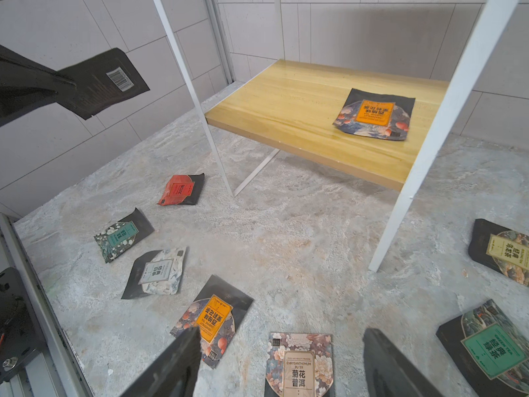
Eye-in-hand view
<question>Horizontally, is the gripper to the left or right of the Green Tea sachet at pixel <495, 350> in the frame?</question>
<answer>Left.</answer>
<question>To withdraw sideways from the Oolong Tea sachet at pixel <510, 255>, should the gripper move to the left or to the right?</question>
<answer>Left.</answer>
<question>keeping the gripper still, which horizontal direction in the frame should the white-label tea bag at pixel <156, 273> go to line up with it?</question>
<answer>Right.</answer>
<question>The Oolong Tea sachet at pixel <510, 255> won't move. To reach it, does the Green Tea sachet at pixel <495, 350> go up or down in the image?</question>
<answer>Up.</answer>
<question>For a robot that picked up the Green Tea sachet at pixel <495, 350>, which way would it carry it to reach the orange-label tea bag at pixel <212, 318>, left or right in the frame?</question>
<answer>Left.</answer>
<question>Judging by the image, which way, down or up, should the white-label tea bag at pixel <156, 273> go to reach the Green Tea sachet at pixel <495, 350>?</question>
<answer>Down.</answer>
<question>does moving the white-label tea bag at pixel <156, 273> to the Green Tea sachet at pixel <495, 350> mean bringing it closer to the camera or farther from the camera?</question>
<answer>Closer.</answer>
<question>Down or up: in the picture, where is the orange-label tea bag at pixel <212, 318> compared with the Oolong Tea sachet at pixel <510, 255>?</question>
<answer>Down.</answer>
